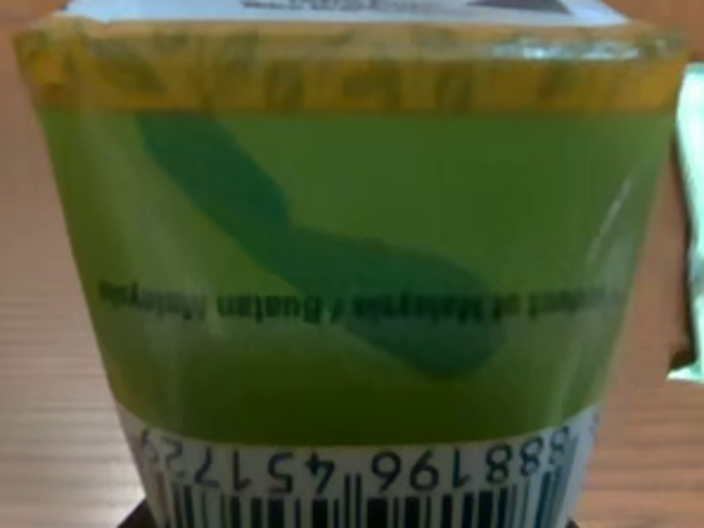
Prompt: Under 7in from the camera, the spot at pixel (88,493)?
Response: No

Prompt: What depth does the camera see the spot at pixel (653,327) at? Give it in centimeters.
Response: 30.3

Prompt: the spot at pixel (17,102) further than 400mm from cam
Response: No

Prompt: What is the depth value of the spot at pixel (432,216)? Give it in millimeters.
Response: 53

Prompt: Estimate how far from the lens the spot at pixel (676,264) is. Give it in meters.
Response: 0.301

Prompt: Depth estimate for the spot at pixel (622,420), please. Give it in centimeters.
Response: 30.6

